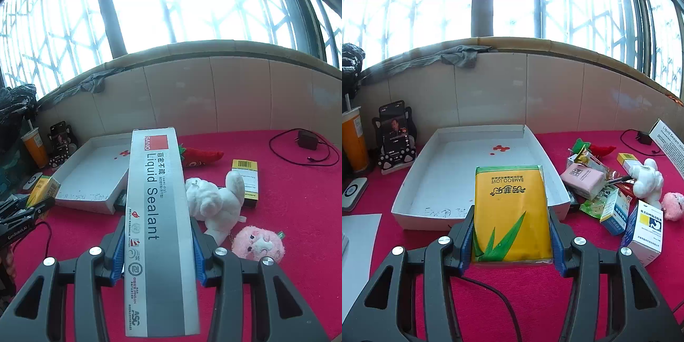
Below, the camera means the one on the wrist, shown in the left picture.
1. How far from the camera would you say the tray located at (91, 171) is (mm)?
Roughly 440 millimetres.
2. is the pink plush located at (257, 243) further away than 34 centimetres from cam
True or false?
False.
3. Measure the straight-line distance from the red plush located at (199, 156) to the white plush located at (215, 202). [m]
My estimate is 0.179 metres.
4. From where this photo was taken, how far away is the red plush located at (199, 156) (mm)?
The red plush located at (199, 156) sits about 358 millimetres away.
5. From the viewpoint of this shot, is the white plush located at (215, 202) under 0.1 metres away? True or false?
False.
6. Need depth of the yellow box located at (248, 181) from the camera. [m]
Looks like 0.279 metres.
